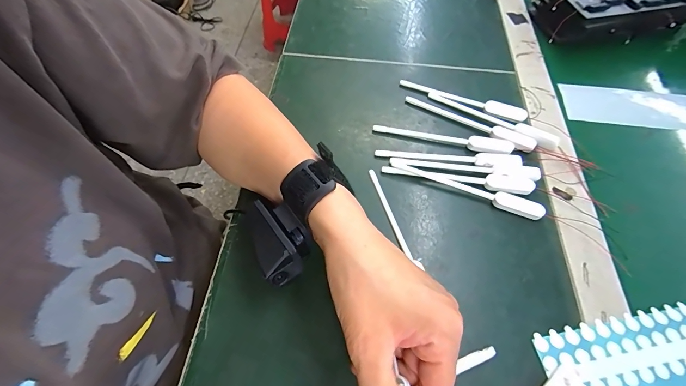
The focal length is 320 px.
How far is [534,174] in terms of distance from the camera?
0.313 metres

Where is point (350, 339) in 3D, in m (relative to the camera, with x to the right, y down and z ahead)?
(0.004, 0.084, 0.185)

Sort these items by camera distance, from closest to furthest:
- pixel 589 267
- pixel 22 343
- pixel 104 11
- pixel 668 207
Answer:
pixel 22 343 < pixel 104 11 < pixel 589 267 < pixel 668 207

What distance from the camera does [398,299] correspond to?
7.28 inches

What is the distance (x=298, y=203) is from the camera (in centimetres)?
22.7

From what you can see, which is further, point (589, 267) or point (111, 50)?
point (589, 267)

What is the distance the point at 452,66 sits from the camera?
0.412 meters

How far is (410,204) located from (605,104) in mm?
321

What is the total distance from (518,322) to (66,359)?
31.1 centimetres

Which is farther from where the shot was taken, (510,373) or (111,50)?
(510,373)

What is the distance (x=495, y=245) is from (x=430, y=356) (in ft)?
0.474

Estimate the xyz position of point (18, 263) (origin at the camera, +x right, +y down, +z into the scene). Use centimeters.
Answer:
(-16.9, 3.6, 16.8)

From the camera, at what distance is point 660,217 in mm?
306

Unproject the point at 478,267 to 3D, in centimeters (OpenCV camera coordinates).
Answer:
(11.7, 6.5, 27.9)

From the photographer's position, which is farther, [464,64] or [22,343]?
[464,64]

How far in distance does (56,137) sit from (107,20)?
7.8cm

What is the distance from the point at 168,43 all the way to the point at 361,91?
0.215 m

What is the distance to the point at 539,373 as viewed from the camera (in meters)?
0.238

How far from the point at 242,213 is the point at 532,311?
10.17 inches

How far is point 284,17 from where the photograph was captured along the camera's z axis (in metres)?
1.595

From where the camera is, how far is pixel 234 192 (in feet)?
3.789

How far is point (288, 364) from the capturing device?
0.241m

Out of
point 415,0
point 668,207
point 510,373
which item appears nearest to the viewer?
point 510,373
